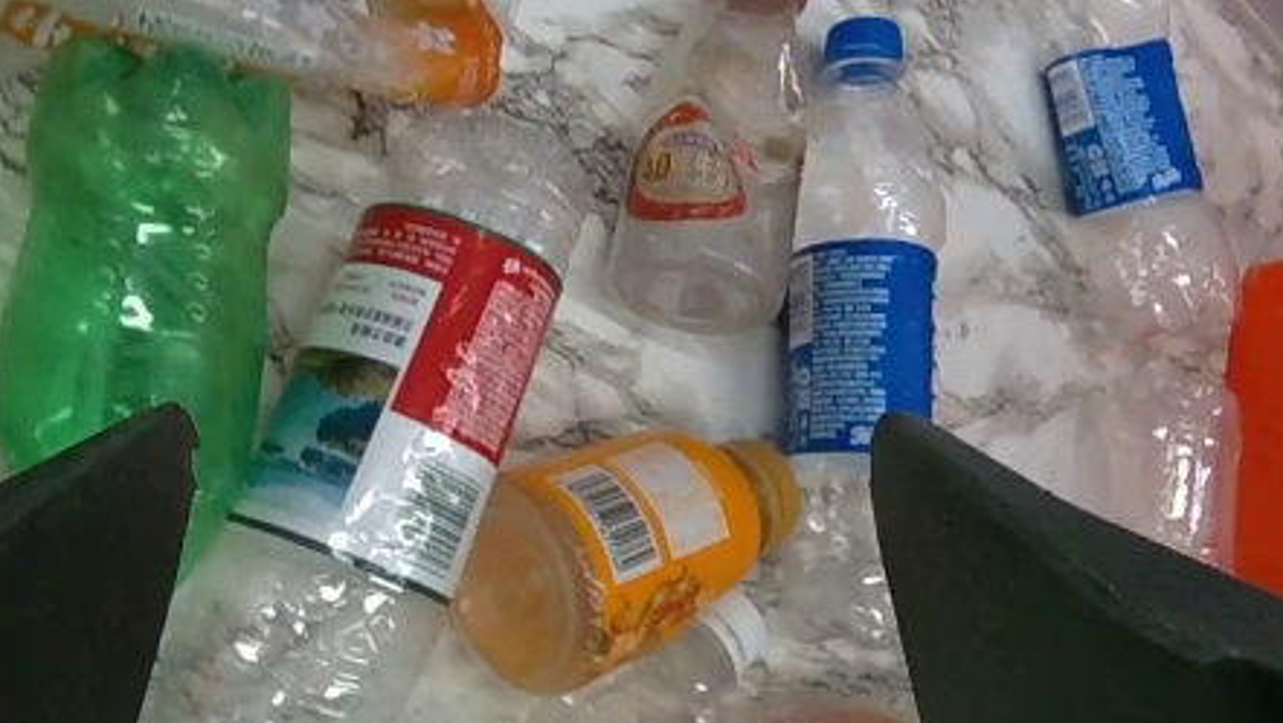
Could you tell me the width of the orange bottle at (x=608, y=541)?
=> approximately 6 cm
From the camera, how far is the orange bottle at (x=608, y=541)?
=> approximately 30 cm
